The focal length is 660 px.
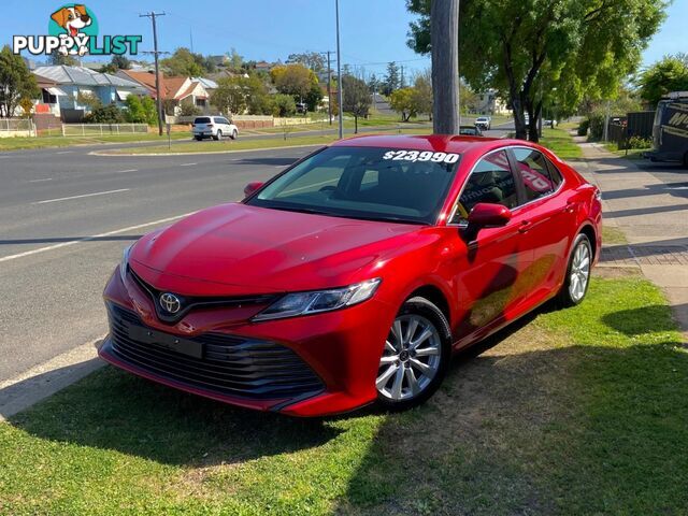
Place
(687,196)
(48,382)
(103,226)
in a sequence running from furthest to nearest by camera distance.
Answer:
(687,196)
(103,226)
(48,382)

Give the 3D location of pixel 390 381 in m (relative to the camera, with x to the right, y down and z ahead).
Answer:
(0.27, 0.71, 3.78)

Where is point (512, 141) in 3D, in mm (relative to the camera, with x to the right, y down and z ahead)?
(1382, -958, 5422)

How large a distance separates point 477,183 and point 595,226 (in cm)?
207

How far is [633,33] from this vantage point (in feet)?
80.6

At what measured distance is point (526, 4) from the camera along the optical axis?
74.1 feet

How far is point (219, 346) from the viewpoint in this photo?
3332 mm

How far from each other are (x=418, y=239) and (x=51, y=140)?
1839 inches

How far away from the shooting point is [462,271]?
4.14 meters

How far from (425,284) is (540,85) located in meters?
27.4

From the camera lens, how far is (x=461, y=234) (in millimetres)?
4203

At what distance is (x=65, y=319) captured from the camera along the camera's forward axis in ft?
18.3

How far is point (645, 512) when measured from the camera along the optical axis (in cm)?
290

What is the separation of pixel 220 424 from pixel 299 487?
0.80 meters

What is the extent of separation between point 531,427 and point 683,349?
1832 millimetres

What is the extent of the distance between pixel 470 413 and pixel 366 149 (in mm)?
2192

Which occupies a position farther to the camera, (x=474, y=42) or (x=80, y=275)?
(x=474, y=42)

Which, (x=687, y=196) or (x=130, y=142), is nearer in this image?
(x=687, y=196)

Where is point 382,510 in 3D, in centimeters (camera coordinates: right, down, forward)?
(17, 111, 290)

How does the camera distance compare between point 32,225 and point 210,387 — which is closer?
point 210,387

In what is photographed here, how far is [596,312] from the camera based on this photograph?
577 centimetres

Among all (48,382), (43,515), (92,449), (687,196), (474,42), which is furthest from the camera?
(474,42)

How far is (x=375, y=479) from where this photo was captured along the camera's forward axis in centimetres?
312
